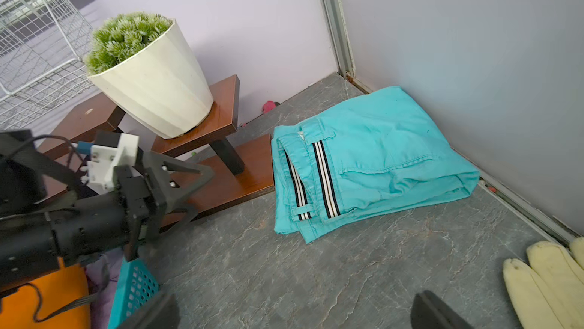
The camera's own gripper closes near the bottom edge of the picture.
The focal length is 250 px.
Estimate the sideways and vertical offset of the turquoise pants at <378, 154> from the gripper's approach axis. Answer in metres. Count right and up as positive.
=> [0.142, -0.079]
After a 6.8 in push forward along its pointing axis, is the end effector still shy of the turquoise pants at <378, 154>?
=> yes
